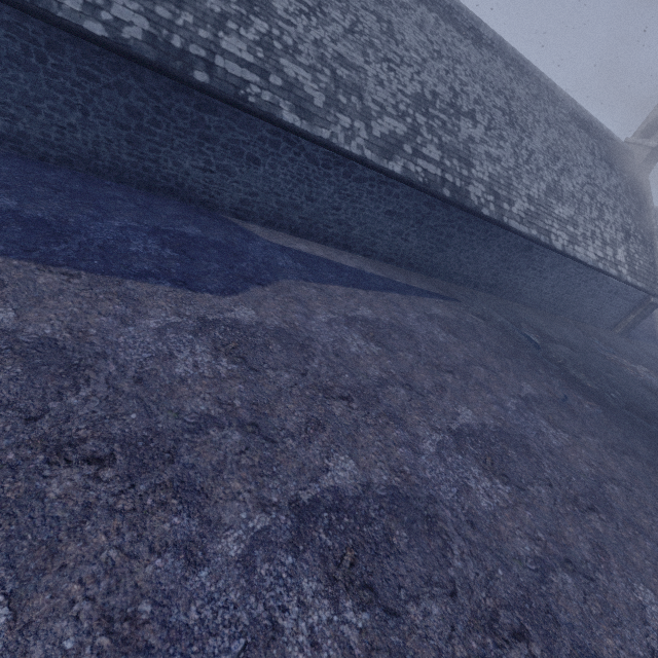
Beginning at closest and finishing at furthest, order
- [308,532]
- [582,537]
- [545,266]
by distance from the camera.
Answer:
[308,532], [582,537], [545,266]

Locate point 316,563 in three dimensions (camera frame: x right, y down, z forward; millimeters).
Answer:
(-127, 2318, 3246)

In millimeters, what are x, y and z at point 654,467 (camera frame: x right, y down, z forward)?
(7808, 3318, 7895)

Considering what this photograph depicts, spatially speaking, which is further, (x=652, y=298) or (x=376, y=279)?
(x=652, y=298)

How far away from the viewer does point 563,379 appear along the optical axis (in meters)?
10.1

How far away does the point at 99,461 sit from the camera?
3197mm

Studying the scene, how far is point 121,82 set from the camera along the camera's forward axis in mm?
7305

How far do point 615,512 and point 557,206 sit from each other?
13609 millimetres

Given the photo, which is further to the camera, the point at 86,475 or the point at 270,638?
the point at 86,475

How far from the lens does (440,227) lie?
12.1 m

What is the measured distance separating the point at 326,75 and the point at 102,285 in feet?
28.2

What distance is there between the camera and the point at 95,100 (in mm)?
7355

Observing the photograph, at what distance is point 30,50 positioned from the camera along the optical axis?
6637 millimetres

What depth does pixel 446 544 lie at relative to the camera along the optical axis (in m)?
4.00

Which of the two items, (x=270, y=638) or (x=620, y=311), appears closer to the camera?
(x=270, y=638)

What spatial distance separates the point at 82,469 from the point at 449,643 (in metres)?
3.87

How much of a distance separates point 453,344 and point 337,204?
5595mm

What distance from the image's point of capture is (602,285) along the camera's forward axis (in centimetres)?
1723

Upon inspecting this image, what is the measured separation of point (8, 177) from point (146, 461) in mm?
7103

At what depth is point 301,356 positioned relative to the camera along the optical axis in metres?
5.80

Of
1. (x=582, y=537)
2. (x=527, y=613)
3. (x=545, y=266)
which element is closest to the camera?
(x=527, y=613)

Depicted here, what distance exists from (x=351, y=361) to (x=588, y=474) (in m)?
5.21

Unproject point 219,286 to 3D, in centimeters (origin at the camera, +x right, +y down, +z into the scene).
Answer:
(-217, -85, 653)
